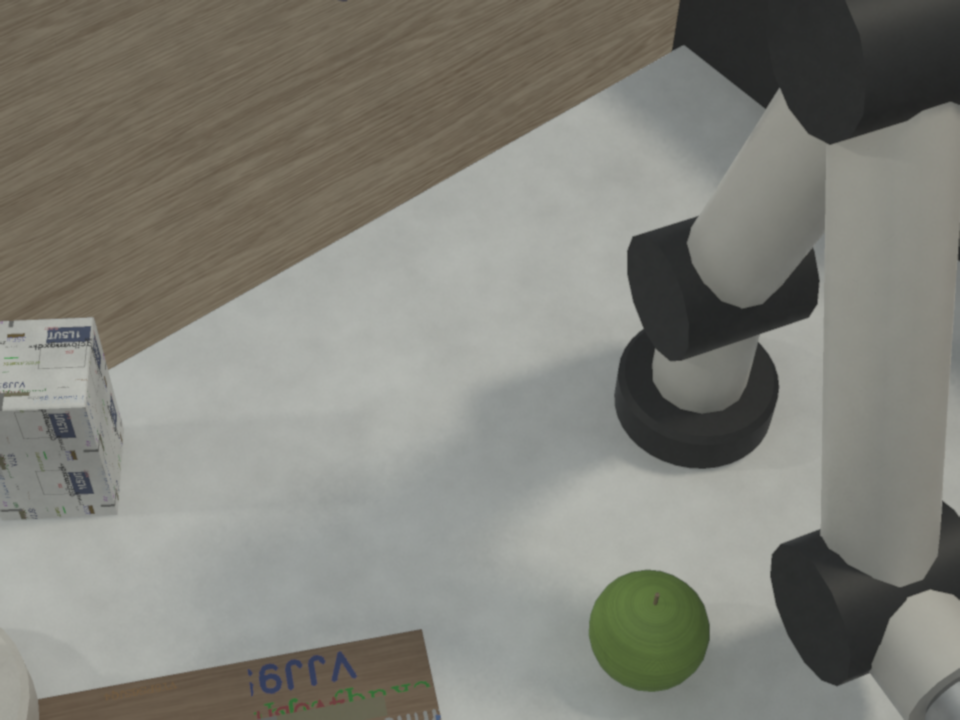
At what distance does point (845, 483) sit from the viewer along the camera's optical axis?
791 mm

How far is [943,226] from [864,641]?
22.5 cm

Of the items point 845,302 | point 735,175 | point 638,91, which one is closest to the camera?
point 845,302

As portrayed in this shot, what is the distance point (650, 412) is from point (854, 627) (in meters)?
0.236

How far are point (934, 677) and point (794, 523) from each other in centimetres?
21.6

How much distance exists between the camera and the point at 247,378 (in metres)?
1.052

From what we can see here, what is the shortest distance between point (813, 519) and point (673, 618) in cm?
15.9

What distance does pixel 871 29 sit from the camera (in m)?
0.642

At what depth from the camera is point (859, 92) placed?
654 millimetres

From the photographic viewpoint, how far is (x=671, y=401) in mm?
1005

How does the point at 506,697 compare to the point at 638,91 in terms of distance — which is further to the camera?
the point at 638,91

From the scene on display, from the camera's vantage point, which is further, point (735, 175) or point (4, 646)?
point (4, 646)

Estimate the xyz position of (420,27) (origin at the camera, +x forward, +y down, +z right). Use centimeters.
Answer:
(266.4, -55.7, -10.0)

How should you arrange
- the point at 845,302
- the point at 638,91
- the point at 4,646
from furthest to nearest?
1. the point at 638,91
2. the point at 4,646
3. the point at 845,302

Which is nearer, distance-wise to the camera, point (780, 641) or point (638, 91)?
point (780, 641)

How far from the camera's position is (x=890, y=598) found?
2.656 ft

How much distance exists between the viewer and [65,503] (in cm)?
97.1

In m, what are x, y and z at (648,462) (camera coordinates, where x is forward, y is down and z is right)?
(1.020, 0.066, 0.108)

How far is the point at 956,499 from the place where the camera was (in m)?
1.008

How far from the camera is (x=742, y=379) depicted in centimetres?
98.9

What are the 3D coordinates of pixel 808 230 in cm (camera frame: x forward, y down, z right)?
(81.3, -6.6, 16.8)

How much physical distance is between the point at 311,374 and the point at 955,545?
43.6 cm

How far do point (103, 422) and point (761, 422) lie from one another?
40.6 centimetres
